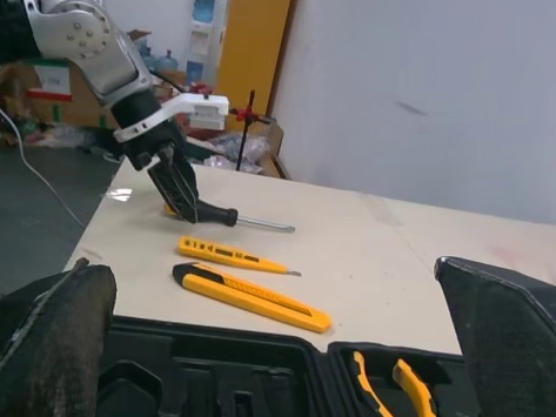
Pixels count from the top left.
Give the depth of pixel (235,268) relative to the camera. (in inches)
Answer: 17.6 inches
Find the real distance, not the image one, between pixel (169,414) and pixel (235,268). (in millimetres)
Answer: 212 millimetres
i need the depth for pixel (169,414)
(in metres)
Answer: 0.243 metres
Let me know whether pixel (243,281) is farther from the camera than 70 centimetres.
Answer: no
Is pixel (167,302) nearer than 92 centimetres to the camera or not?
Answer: yes
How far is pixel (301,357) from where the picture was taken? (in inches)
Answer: 12.1 inches
